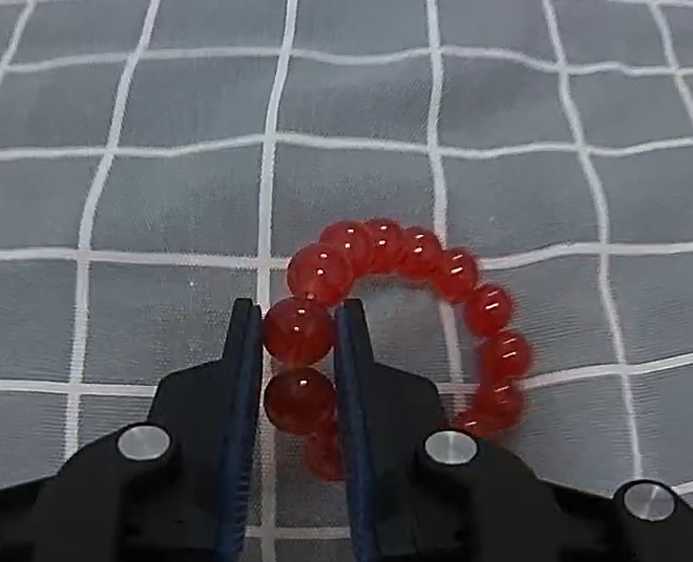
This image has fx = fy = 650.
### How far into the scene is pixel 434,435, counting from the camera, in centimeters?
8.2 cm

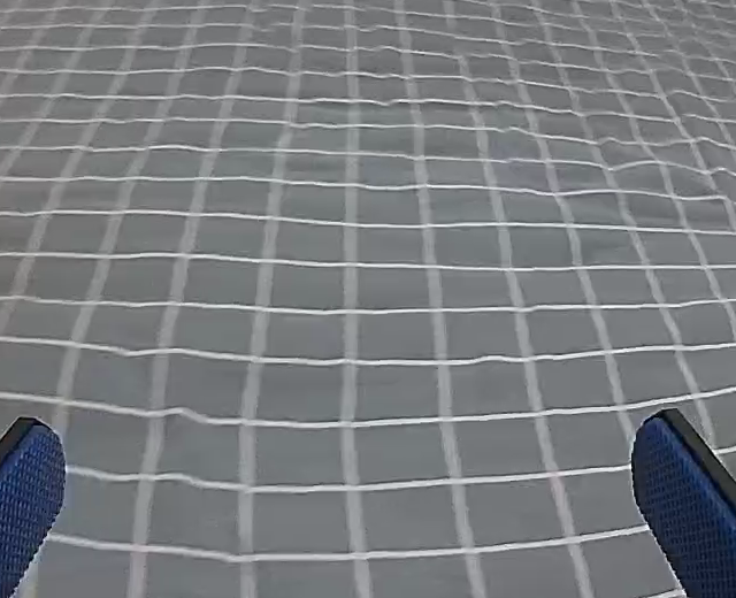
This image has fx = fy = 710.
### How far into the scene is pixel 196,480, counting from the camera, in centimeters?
31.8 cm

